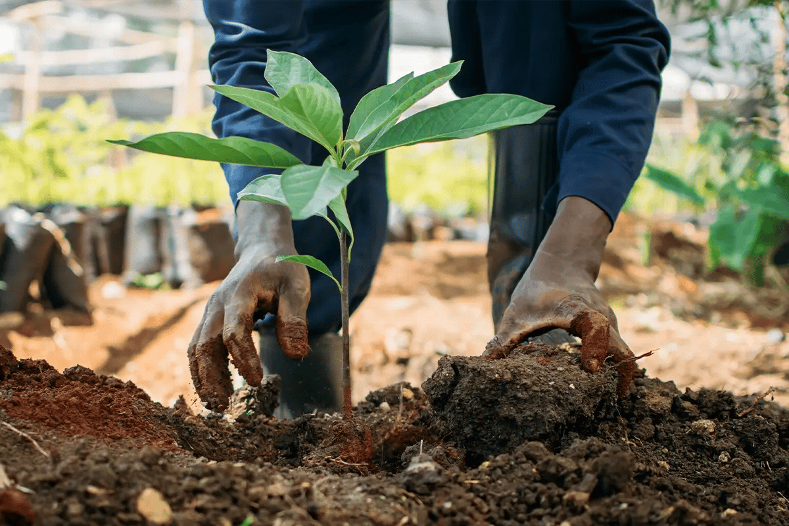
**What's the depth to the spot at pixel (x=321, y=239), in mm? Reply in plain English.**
The spot at pixel (x=321, y=239) lies at roughly 1416mm from the camera.

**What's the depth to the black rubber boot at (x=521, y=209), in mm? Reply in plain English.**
The black rubber boot at (x=521, y=209) lies at roughly 1368mm from the camera.

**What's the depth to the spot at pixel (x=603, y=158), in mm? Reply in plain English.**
The spot at pixel (x=603, y=158) lies at roughly 1147mm from the camera.

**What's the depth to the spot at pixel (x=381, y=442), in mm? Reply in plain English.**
The spot at pixel (x=381, y=442) lies at roughly 1040mm from the camera.

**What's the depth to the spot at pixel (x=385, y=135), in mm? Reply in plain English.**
The spot at pixel (x=385, y=135) lies at roughly 891mm from the camera.

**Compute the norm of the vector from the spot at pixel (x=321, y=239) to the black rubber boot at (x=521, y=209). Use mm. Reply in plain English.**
The segment joining the spot at pixel (x=321, y=239) and the black rubber boot at (x=521, y=209) has a length of 273mm.

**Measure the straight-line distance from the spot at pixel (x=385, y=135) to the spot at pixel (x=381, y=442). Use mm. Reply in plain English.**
The vector from the spot at pixel (x=385, y=135) to the spot at pixel (x=381, y=442) has a length of 324mm.

